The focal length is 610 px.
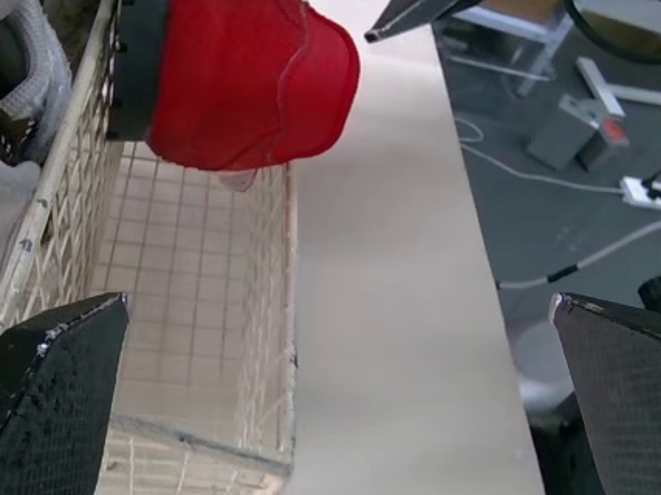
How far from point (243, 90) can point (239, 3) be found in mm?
23

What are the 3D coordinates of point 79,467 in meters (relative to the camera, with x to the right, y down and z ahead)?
(-0.033, 0.029, 0.076)

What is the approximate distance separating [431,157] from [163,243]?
0.186 m

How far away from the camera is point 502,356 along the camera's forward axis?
315mm

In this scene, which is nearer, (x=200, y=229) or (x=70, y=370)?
(x=70, y=370)

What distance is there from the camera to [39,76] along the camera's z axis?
12.9 cm

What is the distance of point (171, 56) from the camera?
0.522 ft

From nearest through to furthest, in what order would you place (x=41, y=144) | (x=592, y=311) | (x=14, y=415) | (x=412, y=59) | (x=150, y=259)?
(x=14, y=415) → (x=592, y=311) → (x=41, y=144) → (x=150, y=259) → (x=412, y=59)

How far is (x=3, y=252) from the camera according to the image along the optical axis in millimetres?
122

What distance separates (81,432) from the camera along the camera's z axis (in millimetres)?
77

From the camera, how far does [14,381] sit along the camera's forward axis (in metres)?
0.064

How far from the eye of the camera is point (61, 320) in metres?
0.079

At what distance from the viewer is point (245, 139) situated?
0.170 meters

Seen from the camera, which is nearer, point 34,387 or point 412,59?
point 34,387

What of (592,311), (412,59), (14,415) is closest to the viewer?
(14,415)

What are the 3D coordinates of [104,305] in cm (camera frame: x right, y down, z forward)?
(-3.4, 0.9, 9.0)

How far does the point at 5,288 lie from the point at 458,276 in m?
0.264

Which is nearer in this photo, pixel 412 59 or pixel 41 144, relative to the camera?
pixel 41 144

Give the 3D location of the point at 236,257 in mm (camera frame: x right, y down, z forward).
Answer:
(-47, 5, 303)

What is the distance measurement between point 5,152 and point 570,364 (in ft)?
0.372

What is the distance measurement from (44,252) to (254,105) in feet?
0.219

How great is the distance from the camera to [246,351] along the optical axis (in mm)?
273

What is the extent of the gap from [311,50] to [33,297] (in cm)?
9.5
